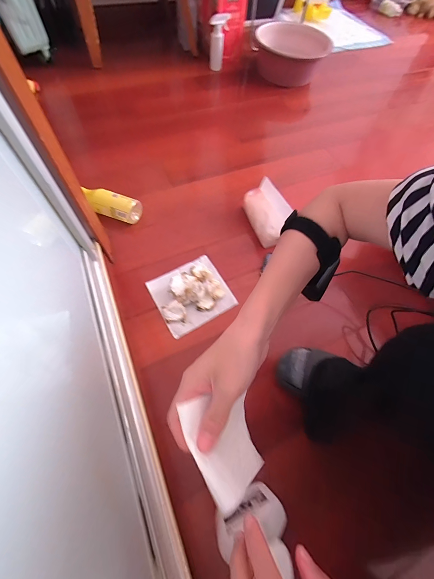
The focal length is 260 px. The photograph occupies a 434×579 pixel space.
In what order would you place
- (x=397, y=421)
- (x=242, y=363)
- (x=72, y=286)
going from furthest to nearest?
(x=72, y=286) > (x=397, y=421) > (x=242, y=363)

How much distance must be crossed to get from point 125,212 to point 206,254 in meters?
0.242

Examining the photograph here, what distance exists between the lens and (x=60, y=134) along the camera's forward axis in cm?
111.6

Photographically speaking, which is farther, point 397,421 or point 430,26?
point 430,26

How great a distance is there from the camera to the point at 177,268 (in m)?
0.681

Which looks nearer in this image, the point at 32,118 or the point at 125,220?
the point at 32,118

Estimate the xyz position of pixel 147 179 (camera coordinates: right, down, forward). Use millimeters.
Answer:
(-229, -366, 840)

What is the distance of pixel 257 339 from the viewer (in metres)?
0.253

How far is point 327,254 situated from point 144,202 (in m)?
0.621

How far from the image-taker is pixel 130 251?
0.698 metres

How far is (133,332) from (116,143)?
30.57 inches

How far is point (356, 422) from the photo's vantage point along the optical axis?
0.514 metres

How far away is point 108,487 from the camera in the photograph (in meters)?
0.530

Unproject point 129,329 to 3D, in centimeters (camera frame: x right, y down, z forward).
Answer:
(-19.4, 8.5, 60.4)

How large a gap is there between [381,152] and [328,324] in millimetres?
768

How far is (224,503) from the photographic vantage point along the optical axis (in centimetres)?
22.4

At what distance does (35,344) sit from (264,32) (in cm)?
150.9

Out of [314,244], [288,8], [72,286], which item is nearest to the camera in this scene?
[314,244]

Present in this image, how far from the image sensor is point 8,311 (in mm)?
552

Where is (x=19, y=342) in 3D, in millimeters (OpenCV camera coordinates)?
(-397, 102, 551)

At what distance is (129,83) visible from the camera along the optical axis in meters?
1.171

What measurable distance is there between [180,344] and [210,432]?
367mm

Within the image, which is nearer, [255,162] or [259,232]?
[259,232]
